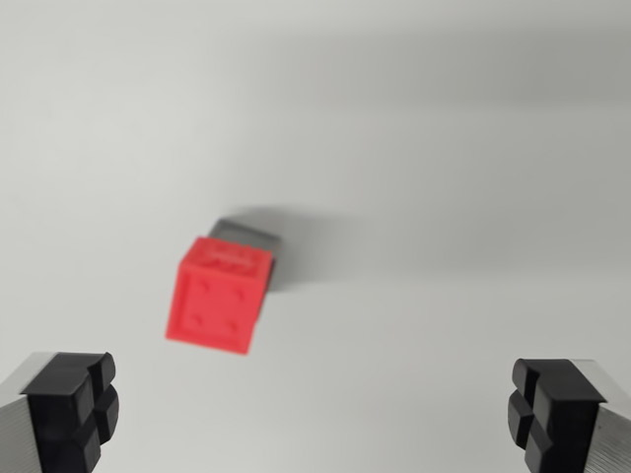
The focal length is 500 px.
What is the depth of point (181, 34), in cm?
36.6
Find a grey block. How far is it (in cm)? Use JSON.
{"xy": [249, 233], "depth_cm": 40.6}
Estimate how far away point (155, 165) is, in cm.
39.4
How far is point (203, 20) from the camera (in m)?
0.363
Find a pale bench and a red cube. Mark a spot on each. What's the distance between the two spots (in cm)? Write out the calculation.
Pale bench: at (443, 148), depth ≈ 39.3 cm
Red cube: at (218, 295), depth ≈ 31.6 cm
Difference in the image plane ≈ 19.3 cm
Depth difference = 39.3 - 31.6 = 7.7 cm
Straight-line distance = √(difference in the image plane² + depth difference²) = √(19.3² + 7.7²) = 20.8 cm
